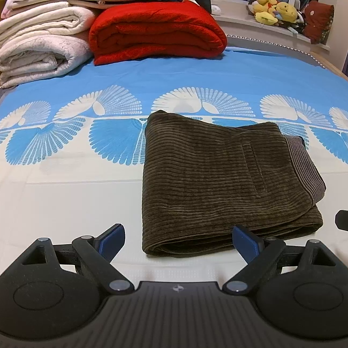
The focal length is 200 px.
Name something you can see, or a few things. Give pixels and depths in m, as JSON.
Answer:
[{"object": "bed sheet", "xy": [77, 201], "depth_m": 0.329}, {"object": "folded red blanket", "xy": [157, 32], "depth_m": 0.623}]

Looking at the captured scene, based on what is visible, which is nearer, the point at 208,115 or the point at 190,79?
the point at 208,115

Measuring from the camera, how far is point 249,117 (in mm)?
480

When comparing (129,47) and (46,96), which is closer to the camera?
(46,96)

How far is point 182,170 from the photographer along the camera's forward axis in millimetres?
299

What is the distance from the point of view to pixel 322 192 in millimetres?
257

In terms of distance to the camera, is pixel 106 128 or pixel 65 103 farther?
pixel 65 103

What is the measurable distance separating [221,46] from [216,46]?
30 millimetres

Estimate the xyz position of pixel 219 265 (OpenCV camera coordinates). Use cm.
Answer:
(6.3, 12.9, 25.3)

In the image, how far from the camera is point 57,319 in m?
0.04

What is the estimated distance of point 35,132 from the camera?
45.9cm

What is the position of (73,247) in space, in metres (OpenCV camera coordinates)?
(-0.050, 0.036, 0.085)

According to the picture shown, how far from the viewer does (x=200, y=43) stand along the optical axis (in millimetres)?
679

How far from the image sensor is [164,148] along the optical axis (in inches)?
12.38

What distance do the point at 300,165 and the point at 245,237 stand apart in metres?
0.25

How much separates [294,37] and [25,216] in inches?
65.79

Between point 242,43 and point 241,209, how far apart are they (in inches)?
44.04

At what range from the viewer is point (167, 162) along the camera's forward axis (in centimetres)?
30.3
